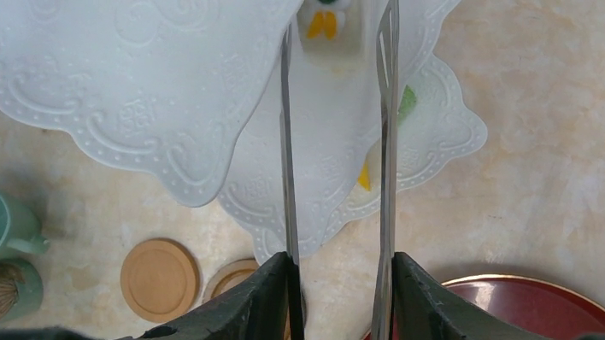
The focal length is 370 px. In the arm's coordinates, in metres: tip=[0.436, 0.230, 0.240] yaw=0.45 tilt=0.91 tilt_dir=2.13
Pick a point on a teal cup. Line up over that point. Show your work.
Teal cup: at (14, 225)
Where the gripper would land: (376, 235)
Error right in the image ≈ -0.354 m
Error up in the image ≈ 0.009 m
Image right, in the arm's axes = (cos(yaw), sin(yaw)) = (cos(0.45), sin(0.45)) = (0.900, 0.435)
Image up, in the arm's axes = (-sin(yaw), cos(yaw)) = (-0.435, 0.900)
Move = error right × image right + error up × image up = -0.354 × (0.900, 0.435) + 0.009 × (-0.435, 0.900) = (-0.323, -0.146) m
Goal = tip + move = (0.436, 0.230) + (-0.323, -0.146) = (0.113, 0.084) m
Distance to move = √((-0.323)² + (-0.146)²) = 0.354 m
Lined up before moving (within 0.02 m)? 0.354 ≥ 0.02, so no
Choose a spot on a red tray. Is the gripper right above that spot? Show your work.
Red tray: at (533, 303)
Where the gripper would land: (376, 235)
Error right in the image ≈ 0.146 m
Error up in the image ≈ -0.063 m
Image right, in the arm's axes = (cos(yaw), sin(yaw)) = (cos(0.45), sin(0.45)) = (0.900, 0.435)
Image up, in the arm's axes = (-sin(yaw), cos(yaw)) = (-0.435, 0.900)
Move = error right × image right + error up × image up = 0.146 × (0.900, 0.435) + (-0.063) × (-0.435, 0.900) = (0.159, 0.007) m
Goal = tip + move = (0.436, 0.230) + (0.159, 0.007) = (0.595, 0.237) m
Distance to move = √(0.159² + 0.007²) = 0.159 m
Lined up (within 0.02 m)? 0.159 ≥ 0.02, so no
